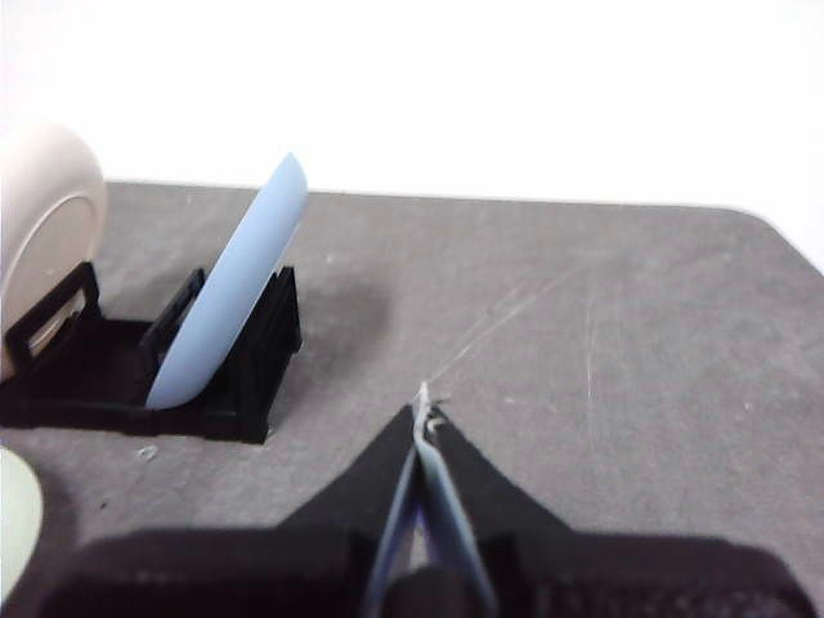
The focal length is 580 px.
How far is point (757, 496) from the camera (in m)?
0.382
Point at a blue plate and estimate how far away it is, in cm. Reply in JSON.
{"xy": [232, 296], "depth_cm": 31.8}
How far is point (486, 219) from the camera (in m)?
0.732
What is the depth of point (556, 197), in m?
0.781
